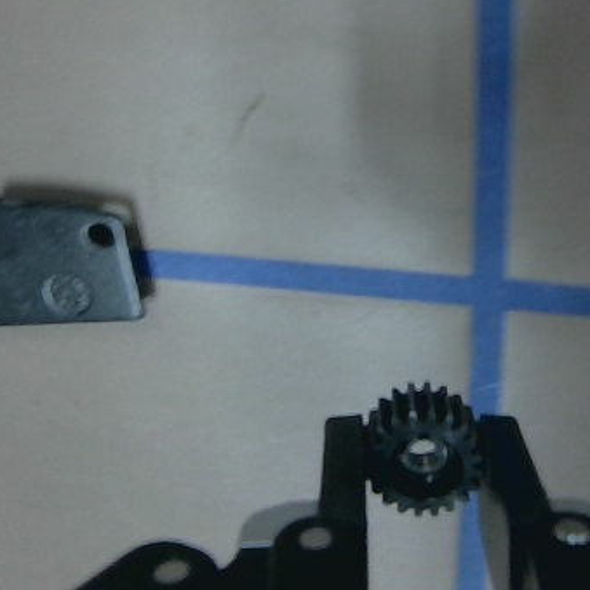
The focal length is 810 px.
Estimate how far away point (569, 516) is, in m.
0.12
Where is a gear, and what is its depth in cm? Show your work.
Pixel: (425, 462)
Edges: (368, 449), (476, 449)
Size in pixels = 476 − 368 = 108 px
Physical size ≈ 1.9 cm
Depth = focal length × physical size ÷ size in pixels = 810 × 1.9 ÷ 108 = 14.2 cm
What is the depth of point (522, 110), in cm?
22.6
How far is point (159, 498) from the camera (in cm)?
28.5
